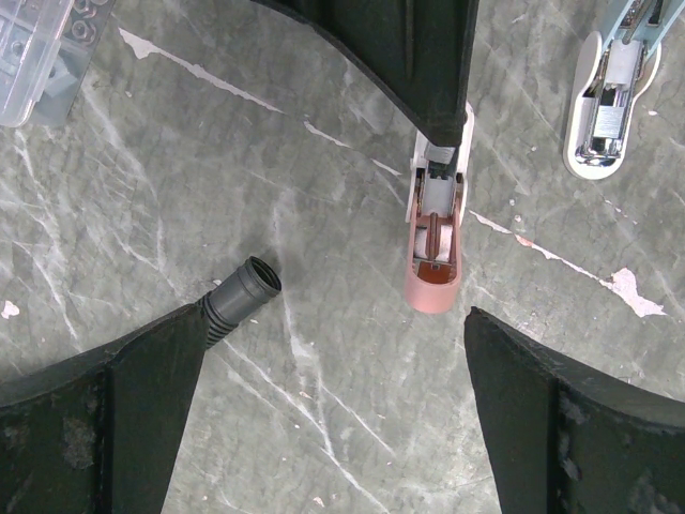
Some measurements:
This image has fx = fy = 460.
Input: camera to pixel (x=642, y=258) distance pls
Answer in millimetres.
Output: 234 millimeters
Input: camera to pixel (x=578, y=314) distance pls
Answer in millimetres.
Output: 242 millimeters
Input: camera to pixel (x=393, y=307) distance pls
Answer in millimetres.
Output: 255 millimeters
Input: camera to pixel (x=46, y=102) distance pls
Answer in millimetres.
Output: 259 millimeters
Input: camera to pixel (x=680, y=368) distance pls
Answer in millimetres.
Output: 239 millimeters
Input: camera to pixel (x=13, y=187) distance pls
Answer in millimetres.
Output: 275 millimeters
